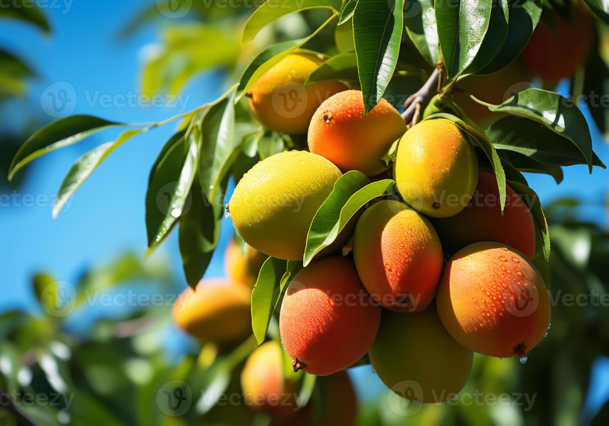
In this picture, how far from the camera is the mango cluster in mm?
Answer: 707
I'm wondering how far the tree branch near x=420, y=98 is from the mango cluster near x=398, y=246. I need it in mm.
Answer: 168
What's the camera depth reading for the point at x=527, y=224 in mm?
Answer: 749
